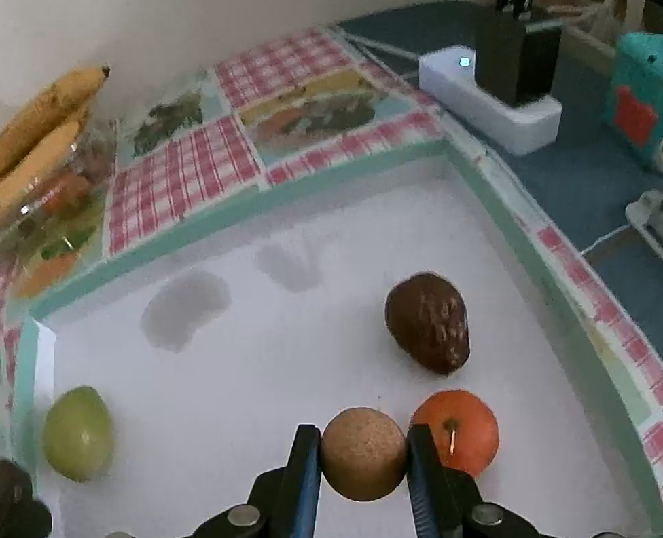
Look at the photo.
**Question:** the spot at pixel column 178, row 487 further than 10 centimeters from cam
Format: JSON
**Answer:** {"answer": true}

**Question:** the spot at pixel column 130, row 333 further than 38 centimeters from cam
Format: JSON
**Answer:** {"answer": false}

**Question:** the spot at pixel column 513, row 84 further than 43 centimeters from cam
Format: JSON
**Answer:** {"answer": false}

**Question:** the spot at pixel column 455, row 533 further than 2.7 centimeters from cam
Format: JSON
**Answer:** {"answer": true}

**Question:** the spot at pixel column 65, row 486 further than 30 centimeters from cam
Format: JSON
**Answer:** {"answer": false}

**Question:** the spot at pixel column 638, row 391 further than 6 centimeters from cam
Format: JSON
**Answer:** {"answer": true}

